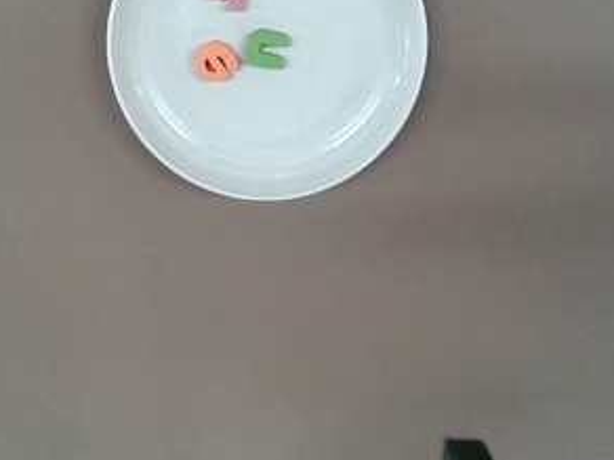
Camera distance of the point at (114, 351)? about 59.4 cm
Camera distance of the point at (205, 145)? about 53.3 cm
Camera distance of the point at (19, 435)? about 61.5 cm
